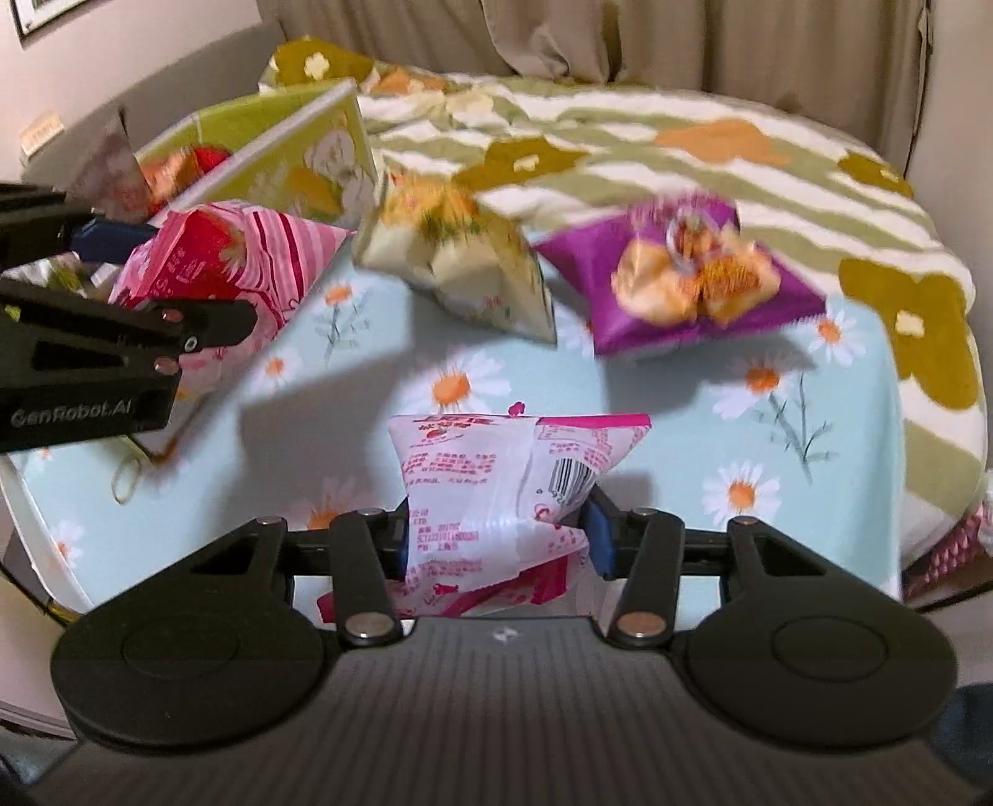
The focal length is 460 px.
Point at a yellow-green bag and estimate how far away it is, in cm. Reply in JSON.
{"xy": [459, 261], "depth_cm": 22.7}
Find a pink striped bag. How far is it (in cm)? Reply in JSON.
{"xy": [248, 261], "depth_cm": 14.3}
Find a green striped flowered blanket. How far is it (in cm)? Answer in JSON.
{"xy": [682, 137], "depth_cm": 75.9}
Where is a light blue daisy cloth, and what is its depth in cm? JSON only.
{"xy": [807, 403], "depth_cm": 21.3}
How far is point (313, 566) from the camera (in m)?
0.088
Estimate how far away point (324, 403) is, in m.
0.252
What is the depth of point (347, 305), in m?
0.300
